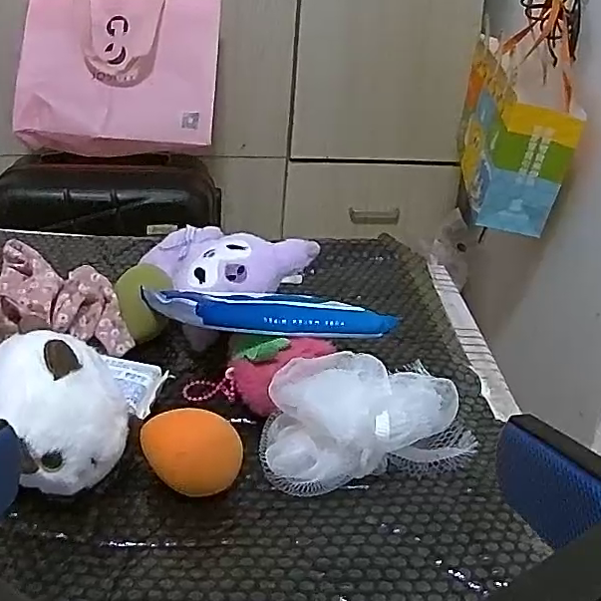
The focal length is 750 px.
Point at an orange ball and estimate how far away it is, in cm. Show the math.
Location: (191, 446)
Endpoints: (144, 452), (242, 452)
Span in the image = 242 − 144 = 98 px
True span ≈ 4.4 cm
Depth = focal length × true span ÷ span in the image = 750 × 4.4 ÷ 98 = 33.7 cm
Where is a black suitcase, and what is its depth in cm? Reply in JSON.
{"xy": [47, 193], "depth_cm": 108.5}
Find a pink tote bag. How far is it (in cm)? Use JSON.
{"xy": [114, 68], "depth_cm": 109.8}
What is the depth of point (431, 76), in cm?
130.7
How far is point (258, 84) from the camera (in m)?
1.27
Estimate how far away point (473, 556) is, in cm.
29.6
